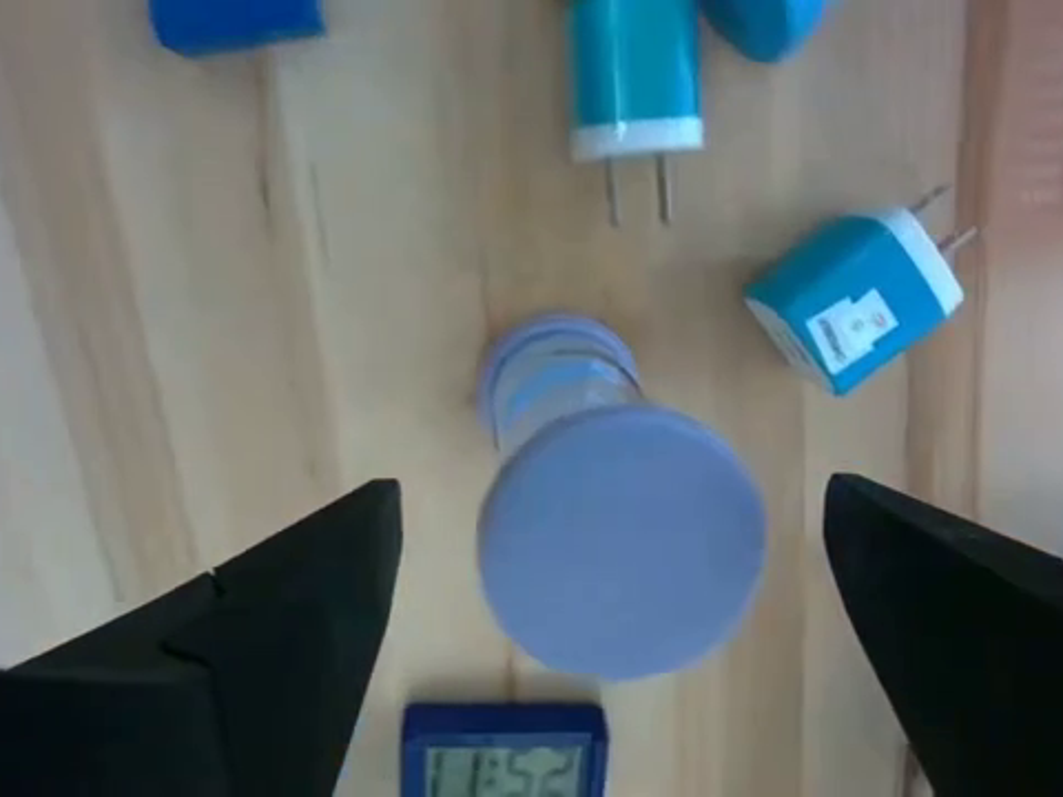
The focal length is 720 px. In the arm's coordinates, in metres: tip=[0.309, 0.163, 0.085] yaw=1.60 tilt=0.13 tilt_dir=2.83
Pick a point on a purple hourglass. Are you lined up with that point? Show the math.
Purple hourglass: pixel (618, 532)
Where the gripper would land: (631, 515)
Gap right in the image ≈ -0.002 m
Gap up in the image ≈ -0.002 m
Image right, in the arm's axes = (cos(yaw), sin(yaw)) = (cos(1.60), sin(1.60)) = (-0.029, 1.000)
Image up, in the arm's axes = (-sin(yaw), cos(yaw)) = (-1.000, -0.029)
Move = gap right × image right + gap up × image up = -0.002 × (-0.029, 1.000) + (-0.002) × (-1.000, -0.029) = (0.002, -0.002) m
New position = tip + move = (0.309, 0.163) + (0.002, -0.002) = (0.311, 0.161) m
Length of the move = √(0.002² + (-0.002)²) = 0.003 m
Lined up (within 0.02 m)? 0.003 < 0.02, so yes
